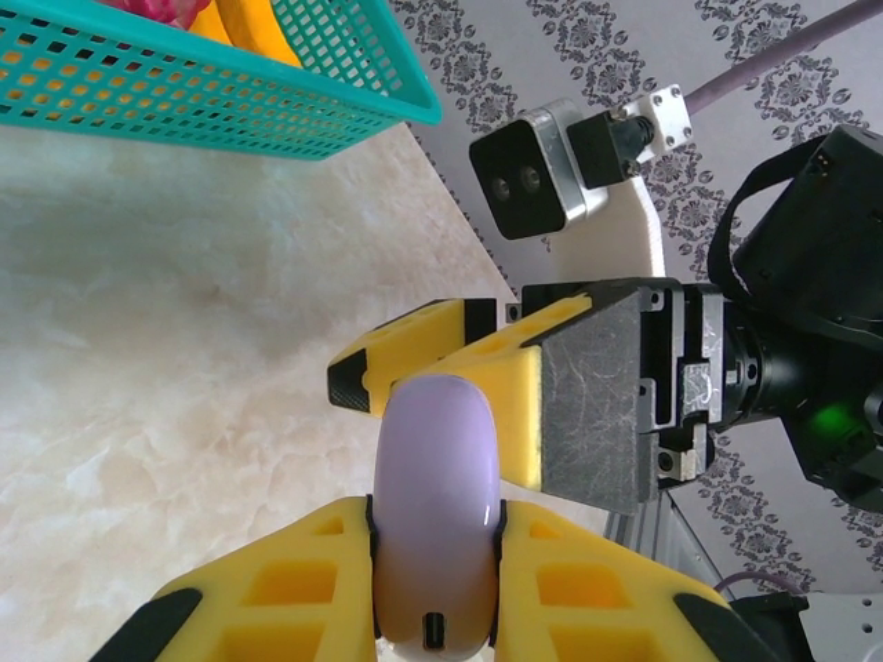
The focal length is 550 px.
Quick one: fingertip distance to the pale purple round charging case at [435, 483]? Use a full sentence.
=> The gap from the gripper tips to the pale purple round charging case at [435, 483] is around 0.02 metres.
